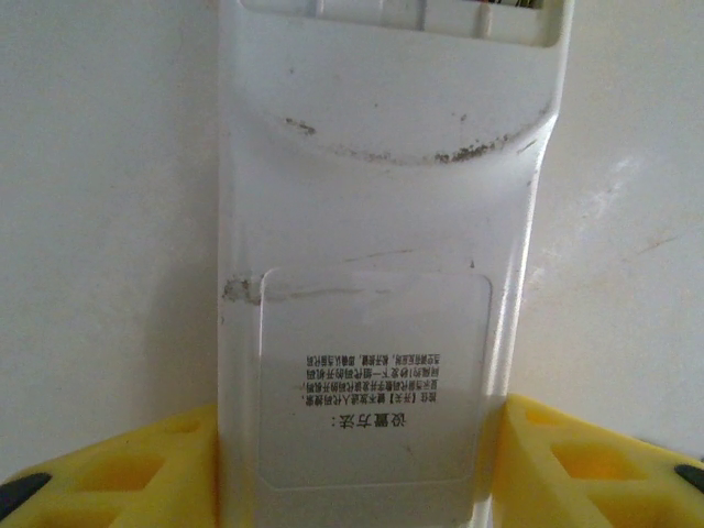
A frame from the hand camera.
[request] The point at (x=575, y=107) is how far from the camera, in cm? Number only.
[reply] 8.7
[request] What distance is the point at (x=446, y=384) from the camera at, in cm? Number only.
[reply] 7.8
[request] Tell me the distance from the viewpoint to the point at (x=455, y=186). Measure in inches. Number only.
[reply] 2.7
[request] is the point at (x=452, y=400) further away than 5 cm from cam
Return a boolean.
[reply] true
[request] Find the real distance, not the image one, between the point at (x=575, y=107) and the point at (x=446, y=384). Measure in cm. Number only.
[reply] 6.1
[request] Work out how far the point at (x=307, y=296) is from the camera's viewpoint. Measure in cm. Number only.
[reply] 7.1
